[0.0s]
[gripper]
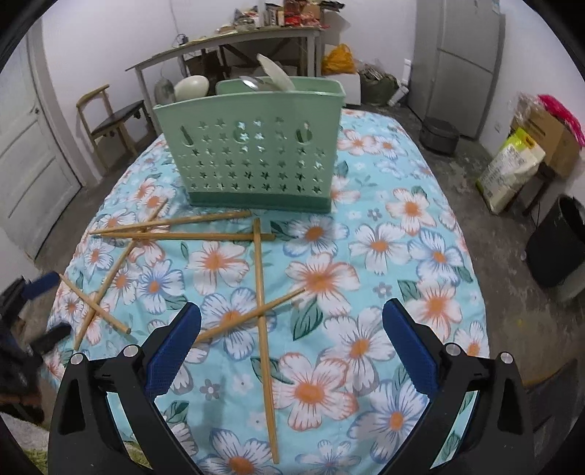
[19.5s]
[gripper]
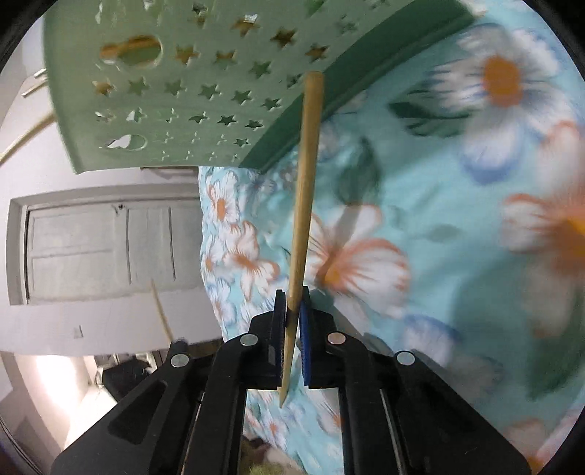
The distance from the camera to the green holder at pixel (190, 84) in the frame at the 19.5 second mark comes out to 71 mm.
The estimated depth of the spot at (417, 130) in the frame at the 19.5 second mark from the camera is 65 mm.
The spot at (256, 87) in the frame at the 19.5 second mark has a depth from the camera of 84 mm.
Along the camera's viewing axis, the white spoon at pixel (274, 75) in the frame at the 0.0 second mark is 155 mm out.
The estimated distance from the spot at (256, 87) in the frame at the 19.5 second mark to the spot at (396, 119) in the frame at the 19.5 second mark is 62 mm.
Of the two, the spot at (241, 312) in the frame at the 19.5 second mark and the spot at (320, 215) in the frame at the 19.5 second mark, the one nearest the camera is the spot at (320, 215) in the frame at the 19.5 second mark.
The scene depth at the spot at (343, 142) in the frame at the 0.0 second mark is 341 mm.
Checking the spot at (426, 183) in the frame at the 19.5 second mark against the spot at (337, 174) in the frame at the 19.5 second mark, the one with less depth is the spot at (426, 183) in the frame at the 19.5 second mark.
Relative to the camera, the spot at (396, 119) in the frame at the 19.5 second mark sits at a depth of 71 mm.
